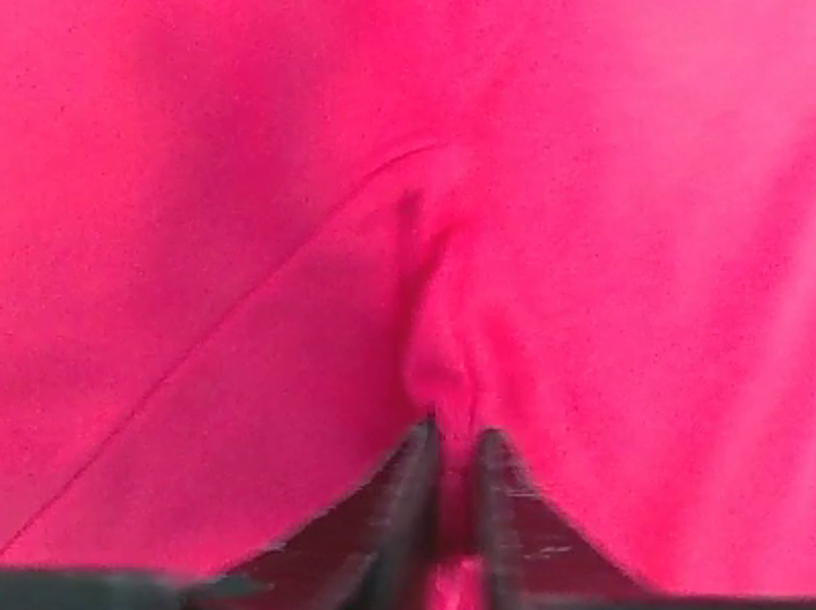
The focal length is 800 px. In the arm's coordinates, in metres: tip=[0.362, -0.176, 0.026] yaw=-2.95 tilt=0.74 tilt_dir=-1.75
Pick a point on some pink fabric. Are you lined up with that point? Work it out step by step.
Pink fabric: at (711, 175)
Going straight down, the gripper lands at: (444, 427)
Offset right in the image: about 0.059 m
Offset up in the image: about 0.050 m
Image right, in the arm's axes = (cos(yaw), sin(yaw)) = (cos(-2.95), sin(-2.95)) = (-0.982, -0.190)
Image up, in the arm's axes = (-sin(yaw), cos(yaw)) = (0.190, -0.982)
Move = offset right * image right + offset up * image up = 0.059 * (-0.982, -0.190) + 0.050 * (0.190, -0.982) = (-0.048, -0.060) m
Goal = tip + move = (0.362, -0.176) + (-0.048, -0.060) = (0.314, -0.236) m
Length of the move = sqrt((-0.048)^2 + (-0.060)^2) = 0.077 m
Lined up (within 0.02 m)? 0.077 >= 0.02, so no
